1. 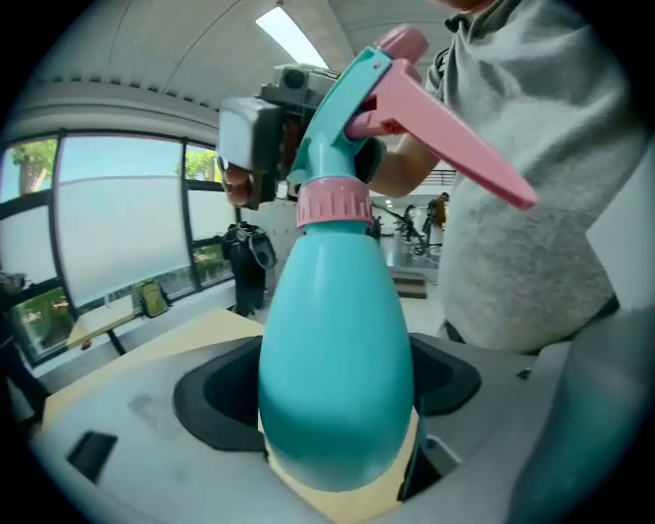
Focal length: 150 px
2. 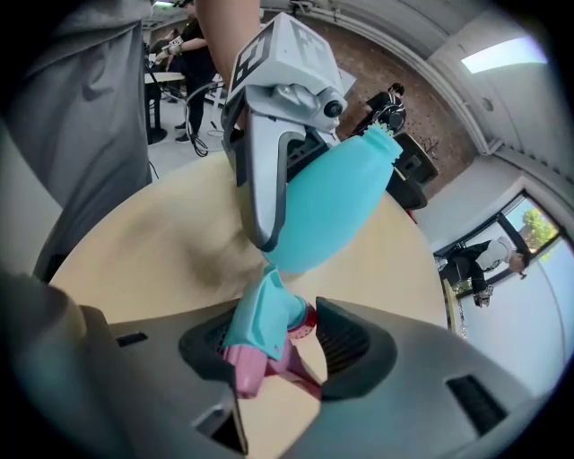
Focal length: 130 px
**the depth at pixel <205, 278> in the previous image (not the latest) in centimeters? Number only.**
196

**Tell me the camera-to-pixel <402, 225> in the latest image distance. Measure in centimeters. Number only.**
51

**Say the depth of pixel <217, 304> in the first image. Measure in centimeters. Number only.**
186

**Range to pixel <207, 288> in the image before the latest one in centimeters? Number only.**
195

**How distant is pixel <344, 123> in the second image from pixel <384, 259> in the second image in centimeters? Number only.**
285

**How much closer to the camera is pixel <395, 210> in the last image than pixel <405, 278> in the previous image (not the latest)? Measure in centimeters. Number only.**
194

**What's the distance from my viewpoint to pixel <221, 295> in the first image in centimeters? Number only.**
192

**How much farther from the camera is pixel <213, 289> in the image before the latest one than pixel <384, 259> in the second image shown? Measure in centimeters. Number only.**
163

